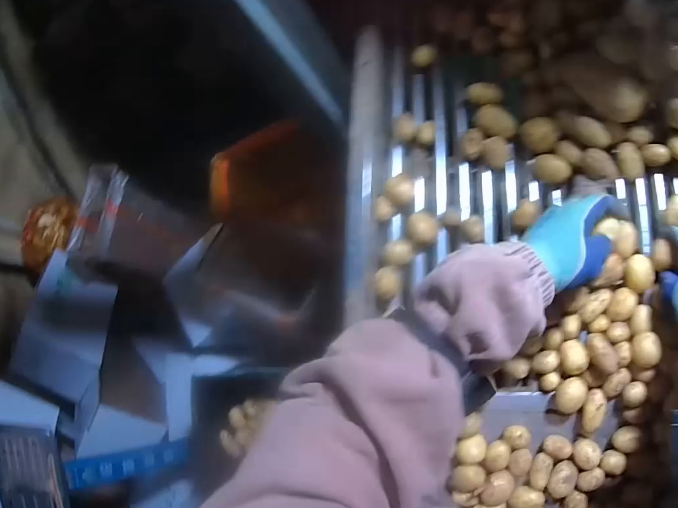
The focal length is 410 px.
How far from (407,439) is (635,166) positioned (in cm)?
43.8

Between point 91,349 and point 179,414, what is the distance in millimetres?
358

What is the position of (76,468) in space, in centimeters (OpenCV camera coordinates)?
(-57.1, 42.9, 63.3)

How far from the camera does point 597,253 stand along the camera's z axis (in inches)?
12.64

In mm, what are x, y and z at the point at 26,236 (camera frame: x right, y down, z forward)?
(-1191, -90, 1198)

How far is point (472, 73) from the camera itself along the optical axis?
0.54 metres

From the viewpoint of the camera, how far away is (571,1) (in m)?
0.39

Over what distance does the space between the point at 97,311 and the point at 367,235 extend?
3.434ft

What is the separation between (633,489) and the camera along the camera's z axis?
0.35 metres

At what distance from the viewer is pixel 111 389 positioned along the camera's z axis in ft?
3.70

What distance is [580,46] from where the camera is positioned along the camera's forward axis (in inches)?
16.01

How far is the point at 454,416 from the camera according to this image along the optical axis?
27.6cm

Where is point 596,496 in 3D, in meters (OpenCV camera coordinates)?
(0.315, 0.302, 0.362)

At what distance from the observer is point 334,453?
0.24 metres

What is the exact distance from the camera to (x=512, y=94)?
1.609 feet
